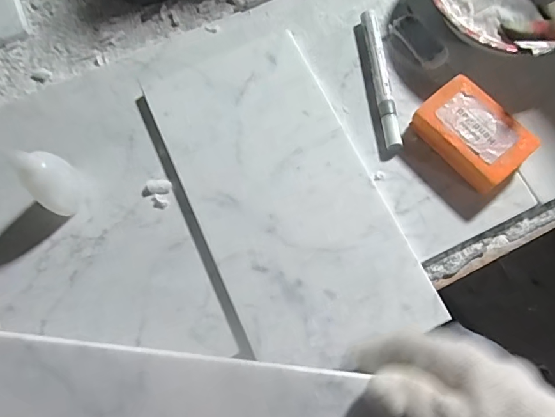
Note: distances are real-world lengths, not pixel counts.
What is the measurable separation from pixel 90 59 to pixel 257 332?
32.3cm

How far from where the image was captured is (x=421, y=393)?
25.8 centimetres

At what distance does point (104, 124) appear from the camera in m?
0.419

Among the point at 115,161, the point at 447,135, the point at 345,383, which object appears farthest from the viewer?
the point at 115,161

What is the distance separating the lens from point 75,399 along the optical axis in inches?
11.26

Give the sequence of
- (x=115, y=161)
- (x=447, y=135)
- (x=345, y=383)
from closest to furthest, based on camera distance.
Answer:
(x=345, y=383) → (x=447, y=135) → (x=115, y=161)

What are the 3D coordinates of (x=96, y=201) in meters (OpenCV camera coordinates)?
(-0.160, -0.006, 0.395)

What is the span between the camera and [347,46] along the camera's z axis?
1.421 feet

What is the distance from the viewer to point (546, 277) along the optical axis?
1194 mm

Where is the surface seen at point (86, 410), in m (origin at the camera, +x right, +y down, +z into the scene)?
(-0.122, 0.129, 0.285)

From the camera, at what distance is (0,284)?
0.376 meters

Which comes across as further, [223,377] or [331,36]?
[331,36]

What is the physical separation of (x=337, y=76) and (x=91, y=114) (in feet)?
0.779

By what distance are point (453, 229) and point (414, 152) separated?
0.078 meters

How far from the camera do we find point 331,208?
1.213 ft

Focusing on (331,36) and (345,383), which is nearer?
(345,383)

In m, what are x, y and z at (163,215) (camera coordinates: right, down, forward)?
(-0.099, 0.006, 0.388)

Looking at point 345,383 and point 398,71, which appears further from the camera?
point 398,71

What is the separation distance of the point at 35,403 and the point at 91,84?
0.288 metres

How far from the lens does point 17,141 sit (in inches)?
16.11

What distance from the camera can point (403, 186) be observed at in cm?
38.4

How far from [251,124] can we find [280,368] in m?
0.214

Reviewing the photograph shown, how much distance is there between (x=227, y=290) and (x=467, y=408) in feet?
0.627
